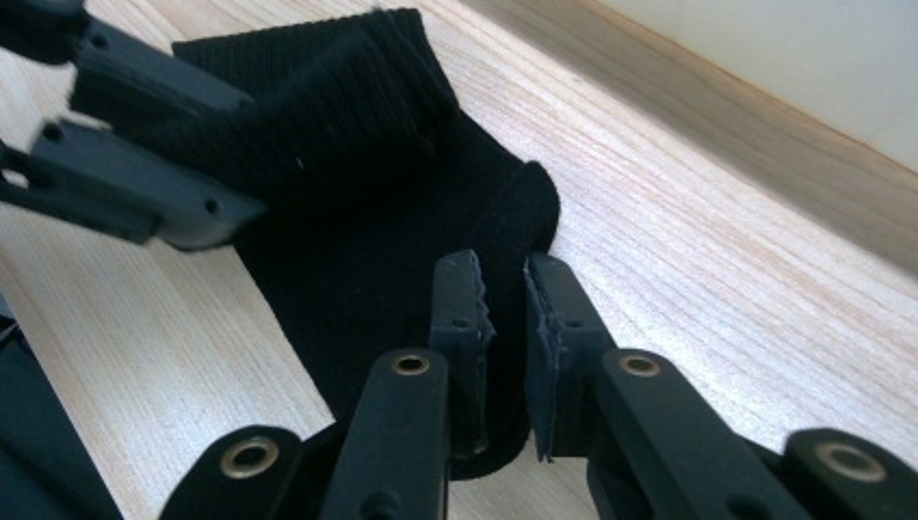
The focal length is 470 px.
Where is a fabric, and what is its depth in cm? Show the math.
Position in the image: (392, 189)
Edge pixels: (271, 307), (493, 140)
Size in the image = √((493 − 271)² + (307 − 140)²) = 278 px
Real size ≈ 8.3 cm
Depth = focal length × real size / size in the image = 470 × 8.3 / 278 = 14.0 cm
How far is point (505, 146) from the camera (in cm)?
14.7
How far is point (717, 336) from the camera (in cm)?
11.8
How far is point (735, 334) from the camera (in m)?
0.117
